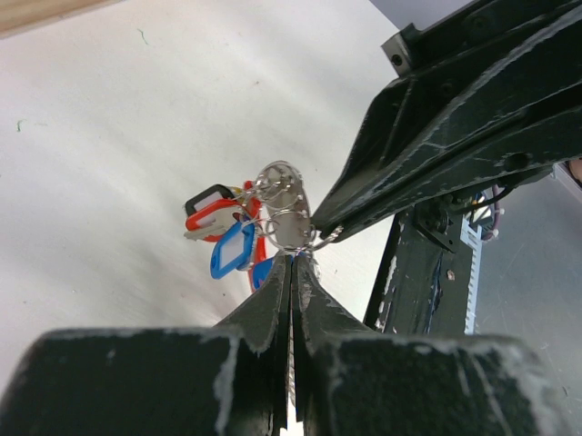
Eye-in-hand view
How far apart are the jaw tips and the blue-tagged key located at 233,250?
approx 3.9cm

